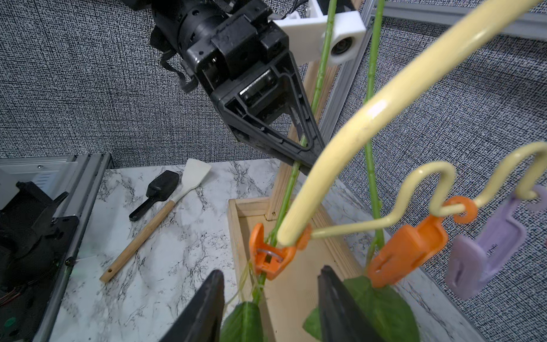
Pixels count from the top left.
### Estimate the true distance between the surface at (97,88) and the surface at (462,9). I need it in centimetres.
roughly 83.3 cm

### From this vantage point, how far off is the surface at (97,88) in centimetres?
roughly 48.4 cm

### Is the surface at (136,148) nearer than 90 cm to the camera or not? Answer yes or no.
yes

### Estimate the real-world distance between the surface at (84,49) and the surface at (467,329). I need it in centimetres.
roughly 98.8 cm

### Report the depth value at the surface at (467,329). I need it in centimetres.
roughly 41.7 cm

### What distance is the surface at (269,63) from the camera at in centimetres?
roughly 14.7 cm

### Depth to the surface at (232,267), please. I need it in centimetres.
roughly 40.8 cm

